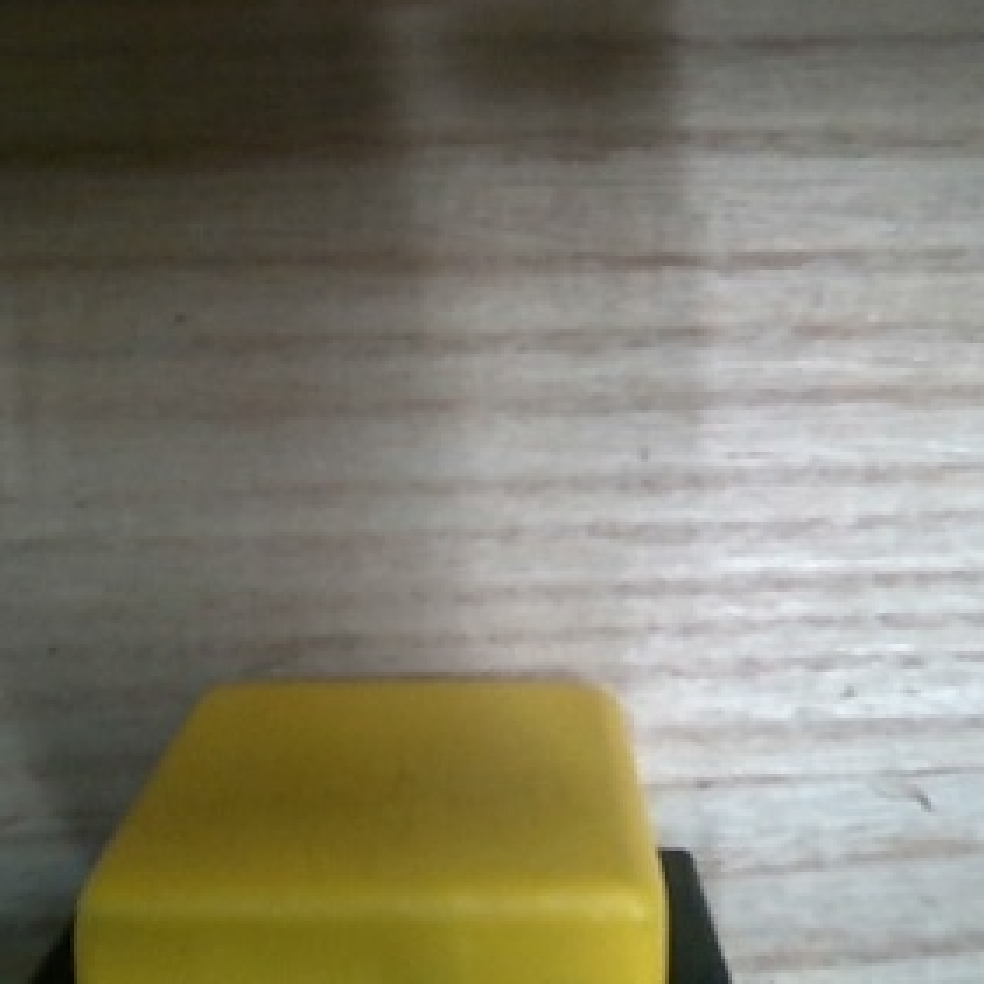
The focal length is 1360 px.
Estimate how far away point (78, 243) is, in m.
0.152
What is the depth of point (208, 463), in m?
0.156
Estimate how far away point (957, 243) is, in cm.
15.9
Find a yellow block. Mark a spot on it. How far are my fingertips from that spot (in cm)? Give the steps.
Where the fingertips would meet: at (413, 922), depth: about 16.4 cm
Yellow block: at (372, 929), depth: about 11.1 cm
Ahead = object depth - fingertip depth = 11.1 - 16.4 = -5.3 cm
Right of the fingertips: about 0.0 cm
Down from the fingertips: about -1.9 cm
Distance = sqrt(ahead^2 + right^2 + down^2) = sqrt((-5.3)^2 + 0.0^2 + (-1.9)^2) = 5.6 cm
